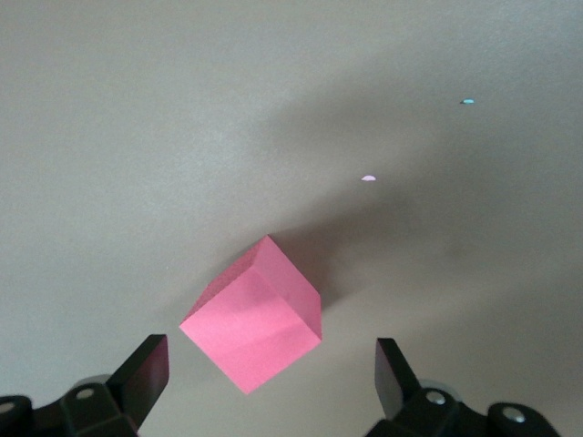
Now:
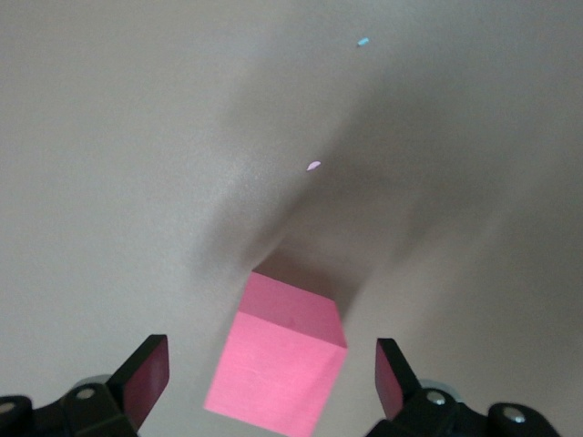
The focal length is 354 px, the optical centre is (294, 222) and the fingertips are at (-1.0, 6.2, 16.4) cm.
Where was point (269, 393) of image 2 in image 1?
[238, 342]
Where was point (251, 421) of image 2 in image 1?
[212, 357]
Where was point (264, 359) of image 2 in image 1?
[251, 314]
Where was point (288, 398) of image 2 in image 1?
[251, 353]
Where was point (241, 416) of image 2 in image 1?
[205, 348]
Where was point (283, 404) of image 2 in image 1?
[245, 357]
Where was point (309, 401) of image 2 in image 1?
[266, 365]
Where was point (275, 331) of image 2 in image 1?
[272, 297]
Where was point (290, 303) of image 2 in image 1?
[289, 279]
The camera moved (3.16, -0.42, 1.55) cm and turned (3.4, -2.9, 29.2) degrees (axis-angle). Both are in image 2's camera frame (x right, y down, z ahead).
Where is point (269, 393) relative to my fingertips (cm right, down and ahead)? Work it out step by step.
In image 1: (238, 342)
Lens distortion: small
Without the rotation = (238, 342) rotated by (-3.4, 2.9, -29.2) degrees = (327, 373)
Disparity in x = 327 − 269 = 58 px
Pixels from centre = 327 − 294 = 33 px
Depth = (focal length × move right − pixels from centre × move ahead) ÷ disparity = (354 × 3.16 − 33 × 1.55) ÷ 58 = (1118.64 − 51.15) ÷ 58 = 1067.49 ÷ 58 = 18.4 cm
Right of the camera = (x − centre x) × depth ÷ focal length = (269 − 294) × 18.4 ÷ 354 = -1.3 cm
Down from the camera = (y − centre y) × depth ÷ focal length = (393 − 222) × 18.4 ÷ 354 = 8.9 cm
Offset = (right, down, depth) − fingertips = (-1.3, 8.9, 18.4) − (-1.0, 6.2, 16.4) = (-0.3, 2.7, 2.0) cm
Between the fingers? no
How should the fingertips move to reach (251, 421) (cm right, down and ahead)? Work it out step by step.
In image 1: (212, 357)
Lens distortion: small
Without the rotation = (212, 357) rotated by (-3.4, 2.9, -29.2) degrees = (311, 399)
Disparity in x = 311 − 251 = 60 px
Pixels from centre = 311 − 294 = 17 px
Depth = (focal length × move right − pixels from centre × move ahead) ÷ disparity = (354 × 3.16 − 17 × 1.55) ÷ 60 = (1118.64 − 26.35) ÷ 60 = 1092.29 ÷ 60 = 18.2 cm
Right of the camera = (x − centre x) × depth ÷ focal length = (251 − 294) × 18.2 ÷ 354 = -2.2 cm
Down from the camera = (y − centre y) × depth ÷ focal length = (421 − 222) × 18.2 ÷ 354 = 10.2 cm
Offset = (right, down, depth) − fingertips = (-2.2, 10.2, 18.2) − (-1.0, 6.2, 16.4) = (-1.2, 4.0, 1.8) cm
Between the fingers? no
